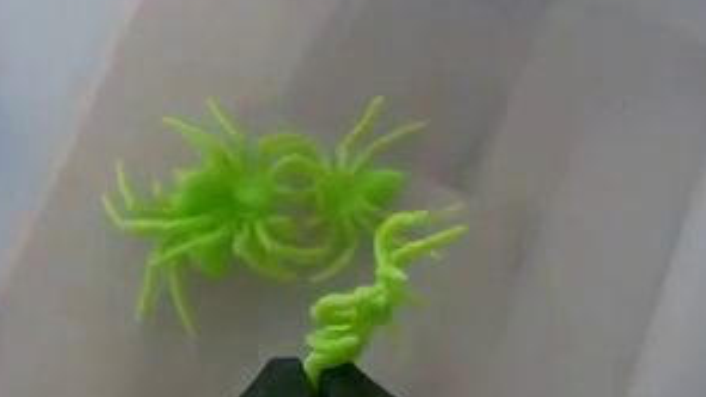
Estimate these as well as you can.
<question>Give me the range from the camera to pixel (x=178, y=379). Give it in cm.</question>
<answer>12.7 centimetres</answer>
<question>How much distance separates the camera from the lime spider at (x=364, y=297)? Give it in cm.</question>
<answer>11.9 centimetres</answer>
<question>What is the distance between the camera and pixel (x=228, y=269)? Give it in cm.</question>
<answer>13.2 centimetres</answer>
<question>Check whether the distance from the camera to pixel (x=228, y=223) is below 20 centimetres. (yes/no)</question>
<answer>Yes</answer>
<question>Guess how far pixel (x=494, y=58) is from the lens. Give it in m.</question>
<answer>0.152 metres</answer>
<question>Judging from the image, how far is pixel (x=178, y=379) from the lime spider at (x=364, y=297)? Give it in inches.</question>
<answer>1.4 inches</answer>
